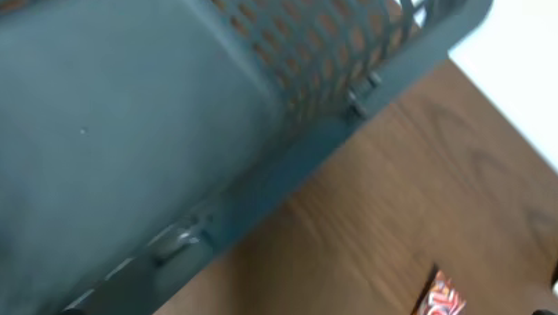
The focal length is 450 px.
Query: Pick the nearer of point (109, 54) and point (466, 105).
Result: point (109, 54)
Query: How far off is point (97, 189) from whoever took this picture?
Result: roughly 38.8 centimetres
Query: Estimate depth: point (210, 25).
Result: roughly 48.0 centimetres
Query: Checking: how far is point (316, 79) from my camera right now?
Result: roughly 43.0 centimetres
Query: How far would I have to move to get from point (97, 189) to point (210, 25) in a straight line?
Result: roughly 20.7 centimetres
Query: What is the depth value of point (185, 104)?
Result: roughly 44.1 centimetres
